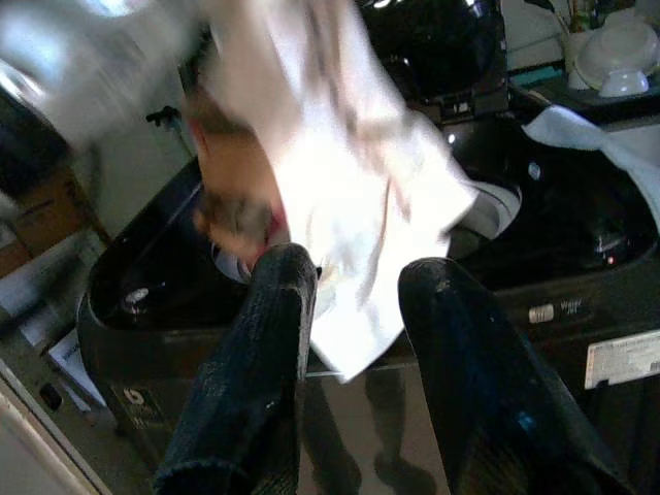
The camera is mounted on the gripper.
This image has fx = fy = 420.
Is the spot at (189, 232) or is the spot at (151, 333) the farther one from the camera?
The spot at (189, 232)
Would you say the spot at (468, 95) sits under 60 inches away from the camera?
Yes
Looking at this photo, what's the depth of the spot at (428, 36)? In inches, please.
22.1 inches
